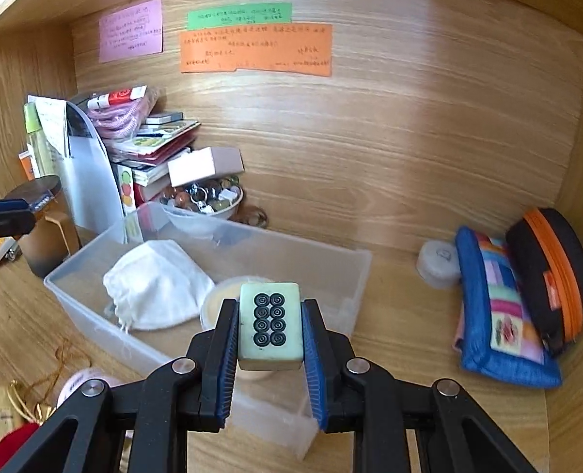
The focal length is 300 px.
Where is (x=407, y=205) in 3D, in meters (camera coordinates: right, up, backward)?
(0.148, 0.039, -0.359)

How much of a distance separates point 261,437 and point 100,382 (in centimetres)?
17.3

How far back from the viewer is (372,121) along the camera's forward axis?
0.32 m

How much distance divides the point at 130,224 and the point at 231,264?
0.12m

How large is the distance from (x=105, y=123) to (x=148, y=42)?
14.6cm

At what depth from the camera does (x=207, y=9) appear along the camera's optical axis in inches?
11.46

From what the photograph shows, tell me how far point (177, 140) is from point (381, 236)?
0.30 m

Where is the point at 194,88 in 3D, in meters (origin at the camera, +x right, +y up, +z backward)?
(-0.132, 0.207, -0.364)

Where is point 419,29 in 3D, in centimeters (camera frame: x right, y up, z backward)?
(14.3, 22.0, -24.3)

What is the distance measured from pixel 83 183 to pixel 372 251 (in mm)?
423

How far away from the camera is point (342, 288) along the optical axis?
0.933 ft

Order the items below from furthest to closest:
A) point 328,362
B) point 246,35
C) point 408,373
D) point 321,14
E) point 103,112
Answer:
point 103,112 → point 246,35 → point 321,14 → point 408,373 → point 328,362

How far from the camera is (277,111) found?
0.35 meters

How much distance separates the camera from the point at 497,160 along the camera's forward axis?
0.933 feet

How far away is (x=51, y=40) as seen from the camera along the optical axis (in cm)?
30.9

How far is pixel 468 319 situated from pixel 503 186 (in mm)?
179

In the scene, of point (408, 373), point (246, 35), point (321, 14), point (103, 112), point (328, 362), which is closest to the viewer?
point (328, 362)

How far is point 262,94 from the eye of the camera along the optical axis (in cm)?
34.4

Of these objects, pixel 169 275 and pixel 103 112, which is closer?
pixel 169 275

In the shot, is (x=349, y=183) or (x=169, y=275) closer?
(x=169, y=275)

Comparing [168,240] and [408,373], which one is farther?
[168,240]

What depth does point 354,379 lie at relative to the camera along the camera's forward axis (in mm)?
72

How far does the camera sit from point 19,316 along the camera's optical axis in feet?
0.78
